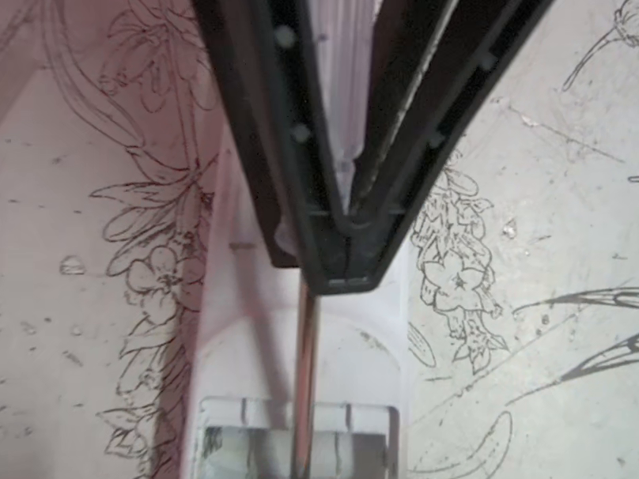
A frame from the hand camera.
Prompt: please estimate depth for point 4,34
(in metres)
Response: Close to 0.171 m.

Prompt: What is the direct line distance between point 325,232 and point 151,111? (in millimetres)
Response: Around 94 mm, point to point.

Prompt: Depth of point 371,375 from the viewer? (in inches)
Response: 5.4 in or so.

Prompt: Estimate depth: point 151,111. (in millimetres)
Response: Estimated at 168 mm.

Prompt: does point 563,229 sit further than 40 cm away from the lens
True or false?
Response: False.

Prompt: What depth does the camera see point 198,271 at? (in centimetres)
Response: Maybe 15.8 cm.

